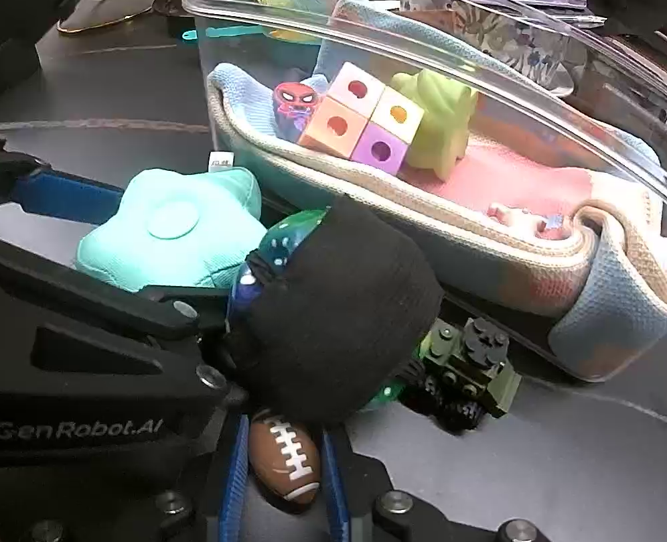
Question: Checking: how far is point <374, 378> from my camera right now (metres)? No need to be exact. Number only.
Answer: 0.10

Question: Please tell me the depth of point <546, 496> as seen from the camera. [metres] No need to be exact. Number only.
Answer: 0.12

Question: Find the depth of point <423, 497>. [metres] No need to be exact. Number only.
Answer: 0.11

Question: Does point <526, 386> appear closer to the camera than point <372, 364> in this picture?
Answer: No.

